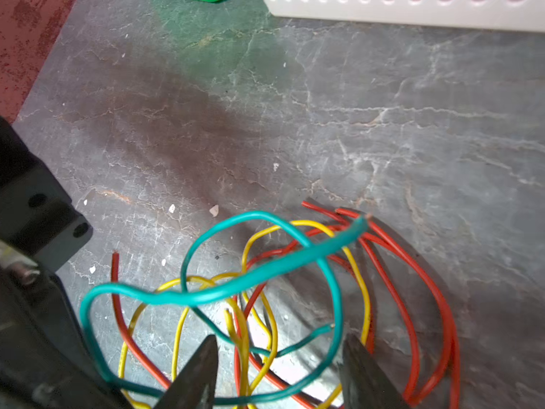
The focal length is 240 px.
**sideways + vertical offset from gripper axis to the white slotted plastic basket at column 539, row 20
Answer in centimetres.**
12.5 cm to the right; 11.3 cm up

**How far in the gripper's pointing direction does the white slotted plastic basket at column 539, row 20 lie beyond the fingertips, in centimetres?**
8.1 cm

